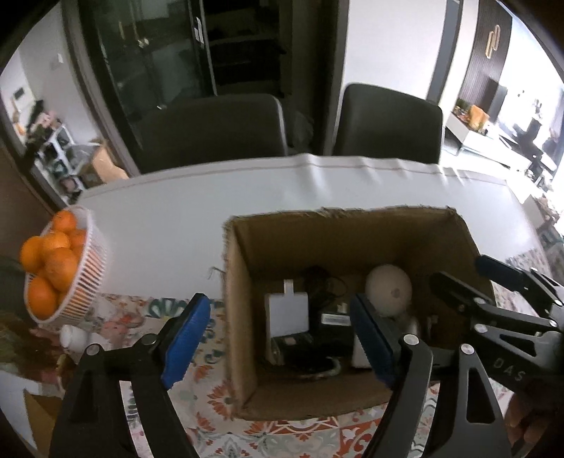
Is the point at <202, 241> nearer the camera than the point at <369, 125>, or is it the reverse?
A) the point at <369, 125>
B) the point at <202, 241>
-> B
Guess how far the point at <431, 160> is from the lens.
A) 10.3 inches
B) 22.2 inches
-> B
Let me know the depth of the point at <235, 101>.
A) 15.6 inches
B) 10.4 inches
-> A
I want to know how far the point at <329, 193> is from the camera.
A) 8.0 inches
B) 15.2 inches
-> B
